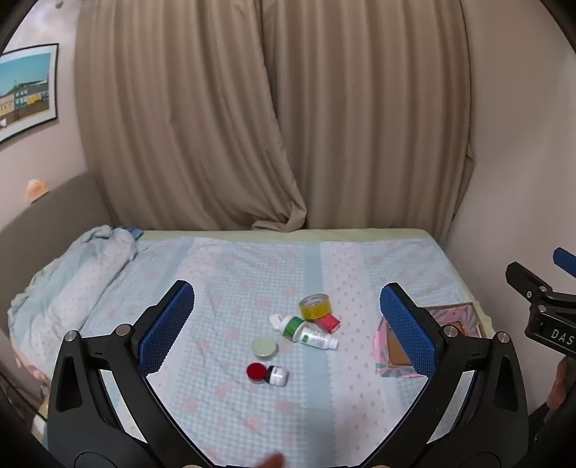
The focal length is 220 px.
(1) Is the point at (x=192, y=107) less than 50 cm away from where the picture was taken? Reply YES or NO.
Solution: NO
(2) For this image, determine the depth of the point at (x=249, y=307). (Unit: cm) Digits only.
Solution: 70.1
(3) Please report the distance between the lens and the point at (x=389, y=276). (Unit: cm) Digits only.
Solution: 77.9
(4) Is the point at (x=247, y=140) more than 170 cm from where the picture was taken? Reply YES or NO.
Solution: NO
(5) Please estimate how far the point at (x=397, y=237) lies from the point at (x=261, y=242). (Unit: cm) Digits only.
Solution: 64.4
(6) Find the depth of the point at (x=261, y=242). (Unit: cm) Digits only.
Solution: 99.7
